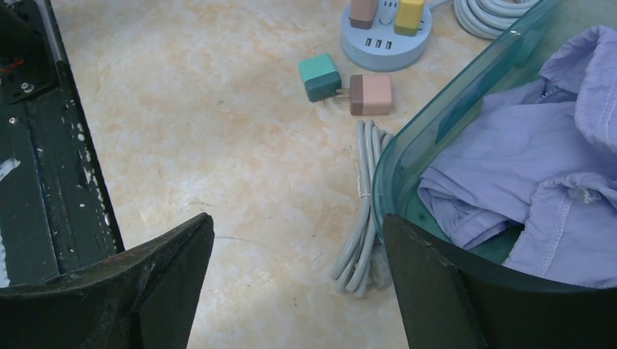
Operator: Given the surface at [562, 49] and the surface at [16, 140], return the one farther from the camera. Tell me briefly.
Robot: The surface at [16, 140] is further away.
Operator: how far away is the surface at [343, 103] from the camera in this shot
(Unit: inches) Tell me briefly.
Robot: Estimated at 14.8 in.
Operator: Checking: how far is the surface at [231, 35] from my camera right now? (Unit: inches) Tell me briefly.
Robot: Estimated at 17.1 in.
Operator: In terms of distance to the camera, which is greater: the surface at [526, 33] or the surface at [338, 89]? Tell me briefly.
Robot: The surface at [338, 89] is the farther one.
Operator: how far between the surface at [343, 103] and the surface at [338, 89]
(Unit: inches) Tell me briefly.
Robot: About 0.7 in, straight-line.
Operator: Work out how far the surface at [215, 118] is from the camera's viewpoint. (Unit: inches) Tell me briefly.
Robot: The depth is 15.3 in.
